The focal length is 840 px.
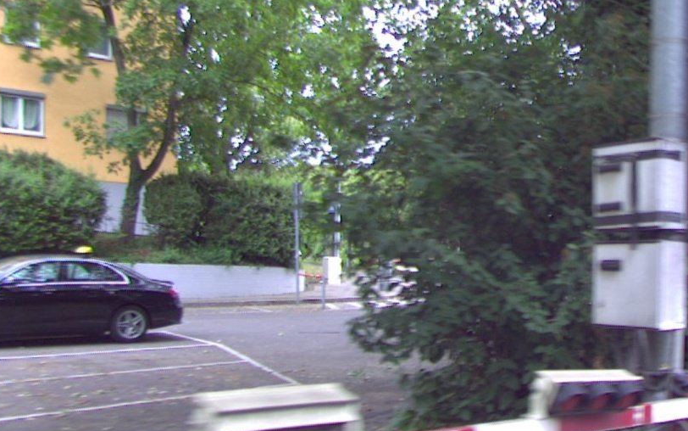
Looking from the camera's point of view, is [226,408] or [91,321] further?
[91,321]

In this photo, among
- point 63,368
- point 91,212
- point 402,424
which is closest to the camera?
point 402,424

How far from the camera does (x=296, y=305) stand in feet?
82.8

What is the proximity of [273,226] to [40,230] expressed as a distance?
7079 mm

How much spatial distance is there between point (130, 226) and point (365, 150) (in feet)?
68.5

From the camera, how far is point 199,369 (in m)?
12.0

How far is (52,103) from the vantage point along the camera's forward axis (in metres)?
29.8

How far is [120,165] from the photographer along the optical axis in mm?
30623

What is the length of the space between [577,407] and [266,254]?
23.4 m

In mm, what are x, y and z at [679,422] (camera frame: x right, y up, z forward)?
(2984, -1765, 7037)

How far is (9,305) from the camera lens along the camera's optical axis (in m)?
14.3

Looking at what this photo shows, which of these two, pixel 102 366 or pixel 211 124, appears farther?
pixel 211 124

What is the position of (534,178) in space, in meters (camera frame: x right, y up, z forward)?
(1.31, 0.25, 5.71)

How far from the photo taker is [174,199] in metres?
26.1

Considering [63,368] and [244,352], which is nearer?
[63,368]

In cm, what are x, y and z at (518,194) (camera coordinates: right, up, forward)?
(141, 16, 666)

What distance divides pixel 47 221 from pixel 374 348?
19.4 metres

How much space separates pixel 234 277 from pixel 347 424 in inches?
758

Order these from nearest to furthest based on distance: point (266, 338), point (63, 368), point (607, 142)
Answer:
1. point (607, 142)
2. point (63, 368)
3. point (266, 338)

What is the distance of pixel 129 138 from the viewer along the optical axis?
2507cm

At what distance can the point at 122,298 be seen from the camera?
15.4 meters

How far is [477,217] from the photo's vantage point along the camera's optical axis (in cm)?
691

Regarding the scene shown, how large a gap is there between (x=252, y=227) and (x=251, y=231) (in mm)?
182
